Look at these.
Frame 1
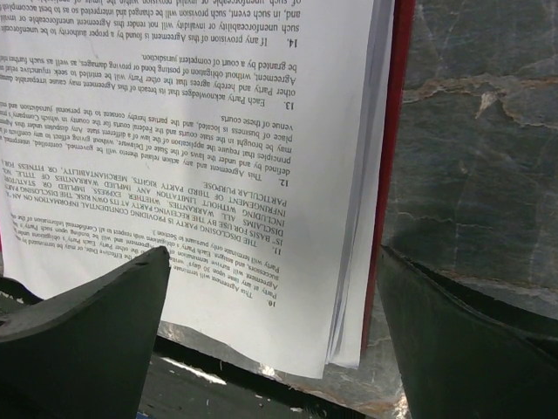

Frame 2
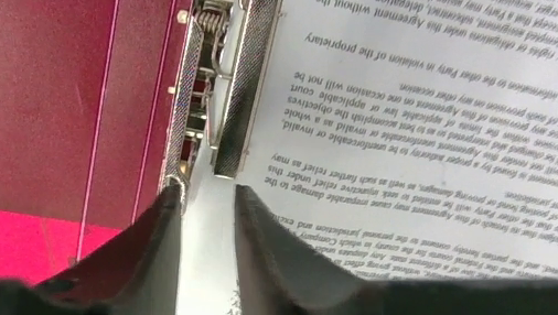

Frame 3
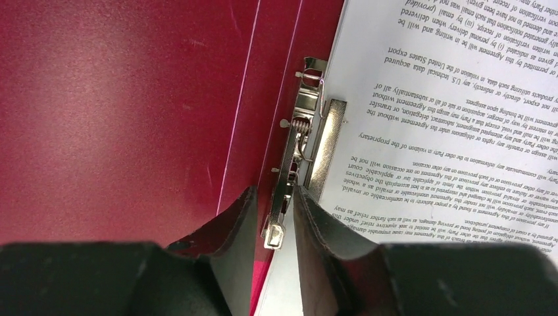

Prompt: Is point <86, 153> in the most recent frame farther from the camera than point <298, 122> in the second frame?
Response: Nope

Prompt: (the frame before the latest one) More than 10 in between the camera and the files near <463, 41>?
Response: Nope

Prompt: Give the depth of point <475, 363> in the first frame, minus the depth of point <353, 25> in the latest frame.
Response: -2.2 in

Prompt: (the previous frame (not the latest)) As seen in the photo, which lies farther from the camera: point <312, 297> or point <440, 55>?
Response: Point <440, 55>

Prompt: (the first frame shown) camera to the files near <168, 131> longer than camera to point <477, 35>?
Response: Yep

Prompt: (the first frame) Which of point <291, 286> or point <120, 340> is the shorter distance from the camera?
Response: Point <120, 340>

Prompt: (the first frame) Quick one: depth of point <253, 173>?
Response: Around 6.1 in

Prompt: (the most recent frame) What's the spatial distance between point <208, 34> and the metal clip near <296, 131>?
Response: Around 2.4 in

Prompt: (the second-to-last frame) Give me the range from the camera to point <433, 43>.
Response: Around 6.6 in

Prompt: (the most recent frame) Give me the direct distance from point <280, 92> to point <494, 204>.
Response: Around 6.1 in

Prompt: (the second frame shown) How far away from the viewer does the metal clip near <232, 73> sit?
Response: Around 6.3 in

